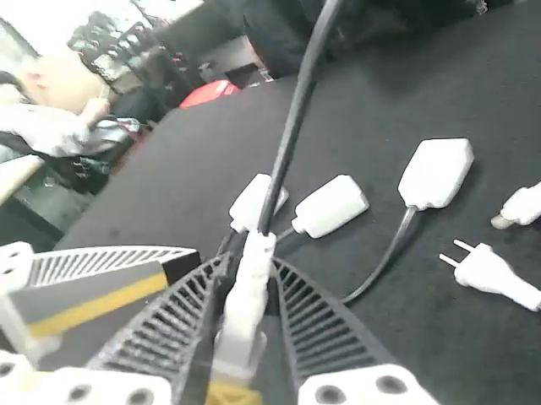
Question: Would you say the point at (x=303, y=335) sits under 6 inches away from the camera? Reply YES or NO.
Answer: YES.

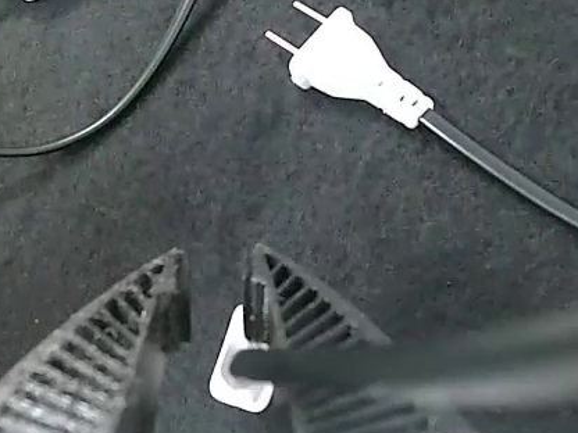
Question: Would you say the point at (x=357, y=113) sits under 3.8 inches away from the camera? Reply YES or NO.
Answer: NO.

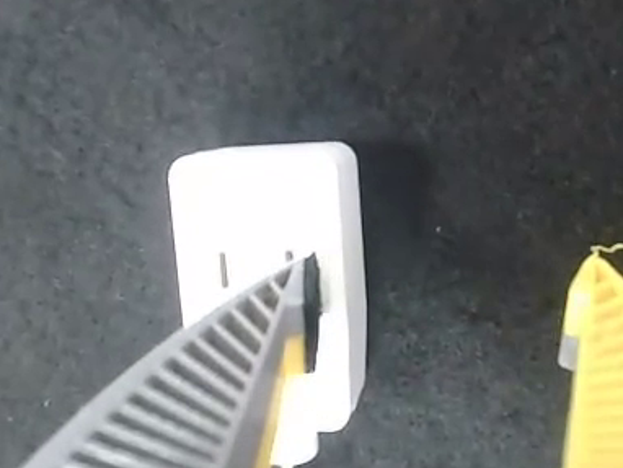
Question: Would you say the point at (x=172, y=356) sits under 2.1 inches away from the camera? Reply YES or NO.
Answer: NO.

